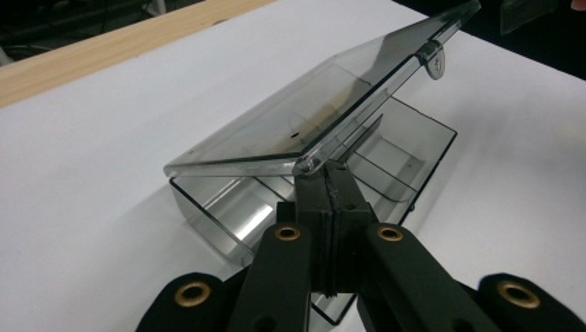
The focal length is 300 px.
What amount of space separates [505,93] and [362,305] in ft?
1.323

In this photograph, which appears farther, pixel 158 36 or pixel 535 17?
pixel 158 36

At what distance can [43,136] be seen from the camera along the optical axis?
0.790ft

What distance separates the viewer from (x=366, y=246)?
71 mm

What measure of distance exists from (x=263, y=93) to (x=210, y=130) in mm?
75

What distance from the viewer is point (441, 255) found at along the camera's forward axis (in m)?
0.220

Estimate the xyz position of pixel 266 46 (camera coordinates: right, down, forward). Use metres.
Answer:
(-0.031, -0.145, 0.365)

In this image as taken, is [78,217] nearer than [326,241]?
No

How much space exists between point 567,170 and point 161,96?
1.336 ft

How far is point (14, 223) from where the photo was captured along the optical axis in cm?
19.5

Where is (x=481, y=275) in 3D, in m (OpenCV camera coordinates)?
(0.137, 0.080, 0.214)

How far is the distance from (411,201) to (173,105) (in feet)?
0.732

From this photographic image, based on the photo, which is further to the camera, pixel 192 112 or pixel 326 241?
pixel 192 112

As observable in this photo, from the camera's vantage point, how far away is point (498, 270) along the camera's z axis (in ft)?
0.715

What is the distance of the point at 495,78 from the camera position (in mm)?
390

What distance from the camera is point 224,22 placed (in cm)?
38.8

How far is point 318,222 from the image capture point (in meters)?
0.080
